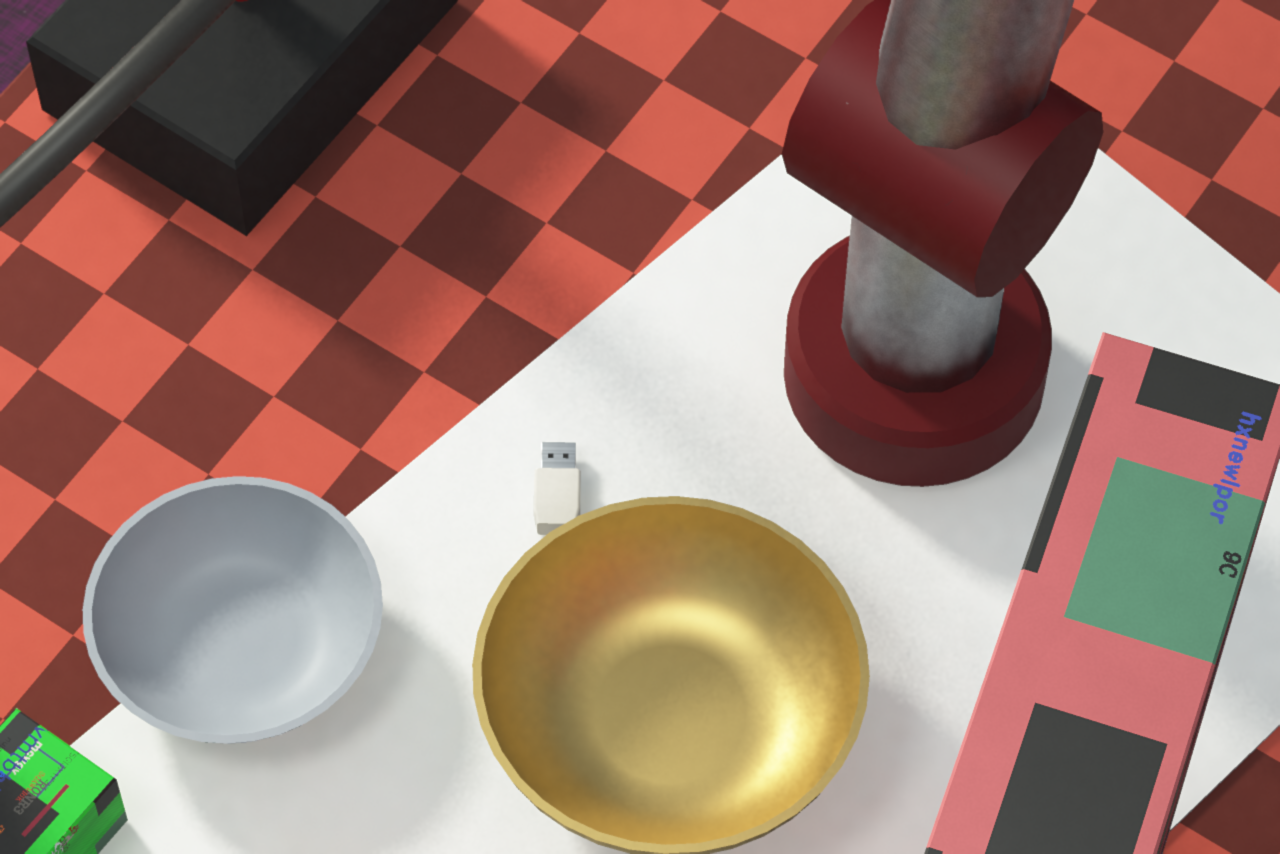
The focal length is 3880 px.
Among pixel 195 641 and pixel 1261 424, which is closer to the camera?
pixel 1261 424

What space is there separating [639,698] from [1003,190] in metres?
0.22

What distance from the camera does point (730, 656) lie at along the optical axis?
1307mm

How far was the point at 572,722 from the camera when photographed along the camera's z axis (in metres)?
1.29

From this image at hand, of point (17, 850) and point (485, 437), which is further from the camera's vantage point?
point (485, 437)

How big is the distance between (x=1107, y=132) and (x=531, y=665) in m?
0.31

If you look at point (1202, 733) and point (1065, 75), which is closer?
point (1202, 733)

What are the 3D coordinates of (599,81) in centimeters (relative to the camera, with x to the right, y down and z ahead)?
(-1.5, -12.7, 143.1)

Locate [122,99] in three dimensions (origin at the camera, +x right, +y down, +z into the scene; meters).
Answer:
(-0.157, -0.099, 1.179)

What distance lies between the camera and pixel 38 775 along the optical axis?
4.109 feet

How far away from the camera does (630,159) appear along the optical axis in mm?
1414

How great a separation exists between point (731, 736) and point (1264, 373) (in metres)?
0.24

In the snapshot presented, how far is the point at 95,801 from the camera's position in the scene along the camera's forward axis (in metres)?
1.25

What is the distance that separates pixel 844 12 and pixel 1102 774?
540 mm

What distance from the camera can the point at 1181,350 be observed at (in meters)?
1.37

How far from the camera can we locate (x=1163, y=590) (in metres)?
0.99

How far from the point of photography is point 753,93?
1429 mm
